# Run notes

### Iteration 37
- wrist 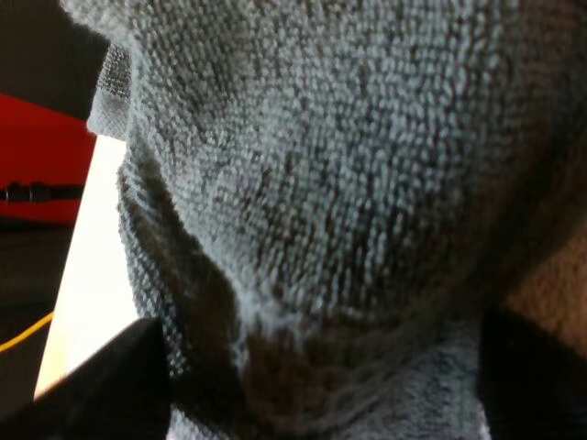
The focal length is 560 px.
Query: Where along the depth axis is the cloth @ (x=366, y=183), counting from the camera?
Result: 10.4 cm
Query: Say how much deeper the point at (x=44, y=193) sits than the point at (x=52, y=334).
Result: 47.0 cm
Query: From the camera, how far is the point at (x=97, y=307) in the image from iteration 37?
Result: 32.0 cm

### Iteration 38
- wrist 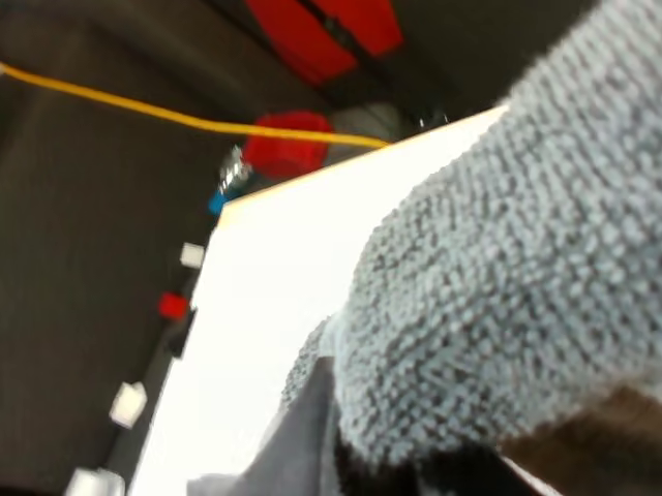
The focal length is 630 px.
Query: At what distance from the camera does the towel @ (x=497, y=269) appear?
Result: 8.3 cm
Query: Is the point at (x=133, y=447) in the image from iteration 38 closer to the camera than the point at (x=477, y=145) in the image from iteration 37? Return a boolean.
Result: false
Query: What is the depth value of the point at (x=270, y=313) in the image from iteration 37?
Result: 10.8 cm

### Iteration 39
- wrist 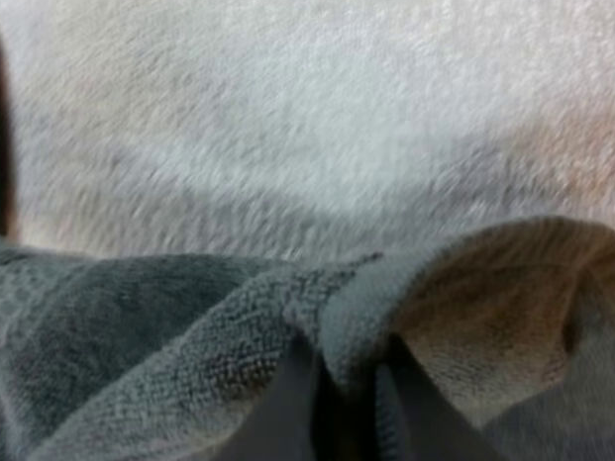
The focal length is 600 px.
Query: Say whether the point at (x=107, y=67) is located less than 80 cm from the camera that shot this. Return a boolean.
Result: true
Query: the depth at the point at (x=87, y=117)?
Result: 35.9 cm
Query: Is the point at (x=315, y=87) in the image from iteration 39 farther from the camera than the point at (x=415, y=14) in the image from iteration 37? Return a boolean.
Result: true
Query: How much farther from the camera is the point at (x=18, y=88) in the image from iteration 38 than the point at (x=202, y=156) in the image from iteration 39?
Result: 77.2 cm

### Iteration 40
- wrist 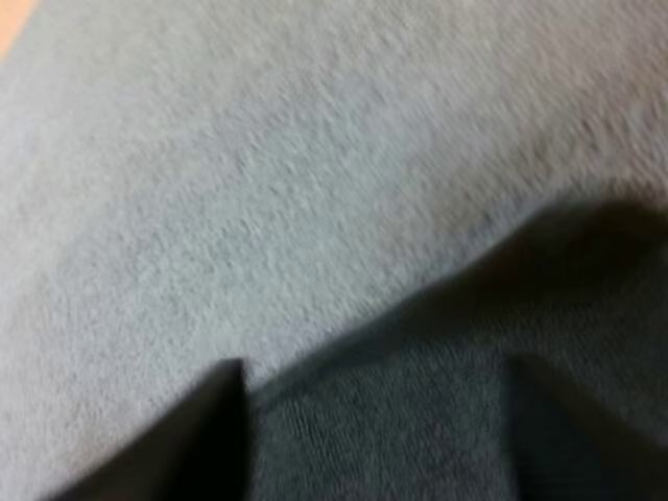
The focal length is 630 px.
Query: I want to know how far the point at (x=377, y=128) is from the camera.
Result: 25.1 cm
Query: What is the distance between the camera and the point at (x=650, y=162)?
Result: 19.8 cm
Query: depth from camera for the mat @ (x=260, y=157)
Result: 28.3 cm
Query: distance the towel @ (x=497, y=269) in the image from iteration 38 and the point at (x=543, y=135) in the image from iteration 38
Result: 1.9 cm
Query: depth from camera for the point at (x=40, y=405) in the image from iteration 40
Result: 36.2 cm
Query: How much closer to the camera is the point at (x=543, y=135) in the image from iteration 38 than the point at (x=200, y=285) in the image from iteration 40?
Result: 21.5 cm
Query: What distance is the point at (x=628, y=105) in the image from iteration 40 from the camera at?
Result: 20.2 cm
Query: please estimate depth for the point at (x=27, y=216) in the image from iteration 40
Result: 37.7 cm
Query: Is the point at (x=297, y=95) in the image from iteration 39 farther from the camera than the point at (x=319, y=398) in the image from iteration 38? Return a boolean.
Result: true
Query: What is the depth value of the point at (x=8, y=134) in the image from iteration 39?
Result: 38.9 cm
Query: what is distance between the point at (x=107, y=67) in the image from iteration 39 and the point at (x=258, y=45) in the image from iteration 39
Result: 10.1 cm
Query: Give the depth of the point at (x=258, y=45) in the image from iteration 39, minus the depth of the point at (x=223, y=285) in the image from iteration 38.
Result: -44.6 cm
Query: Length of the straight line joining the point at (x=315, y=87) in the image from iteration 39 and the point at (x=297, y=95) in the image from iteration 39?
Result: 1.0 cm
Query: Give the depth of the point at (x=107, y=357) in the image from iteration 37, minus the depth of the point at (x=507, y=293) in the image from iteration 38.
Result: 2.1 cm
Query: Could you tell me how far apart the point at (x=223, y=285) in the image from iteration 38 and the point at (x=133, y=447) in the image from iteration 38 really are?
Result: 60.8 cm
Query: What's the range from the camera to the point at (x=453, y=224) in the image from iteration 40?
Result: 23.2 cm
